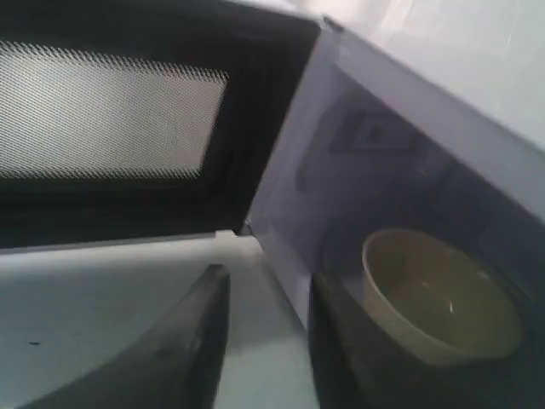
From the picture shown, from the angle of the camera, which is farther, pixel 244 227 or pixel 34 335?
pixel 244 227

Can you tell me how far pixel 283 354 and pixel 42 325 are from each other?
0.626ft

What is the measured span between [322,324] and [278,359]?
28.0cm

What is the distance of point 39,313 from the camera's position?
0.326m

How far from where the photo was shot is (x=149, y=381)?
6.4 centimetres

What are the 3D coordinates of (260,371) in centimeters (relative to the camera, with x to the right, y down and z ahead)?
(-0.9, 14.8, 33.9)

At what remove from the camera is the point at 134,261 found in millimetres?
401

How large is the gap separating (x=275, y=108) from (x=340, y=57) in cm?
6.6

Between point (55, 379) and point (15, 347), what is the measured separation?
0.039 m

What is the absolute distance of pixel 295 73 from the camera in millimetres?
333

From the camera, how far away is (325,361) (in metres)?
0.095

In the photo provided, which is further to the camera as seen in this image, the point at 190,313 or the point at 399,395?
the point at 190,313

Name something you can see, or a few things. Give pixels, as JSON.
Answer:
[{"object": "bowl", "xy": [438, 294]}]

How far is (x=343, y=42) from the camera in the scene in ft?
1.063

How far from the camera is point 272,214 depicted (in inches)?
17.04

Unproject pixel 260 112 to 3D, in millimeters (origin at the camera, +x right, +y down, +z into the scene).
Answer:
(-10, -64, 359)

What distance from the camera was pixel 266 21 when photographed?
29.2 cm

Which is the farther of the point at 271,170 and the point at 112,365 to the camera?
the point at 271,170
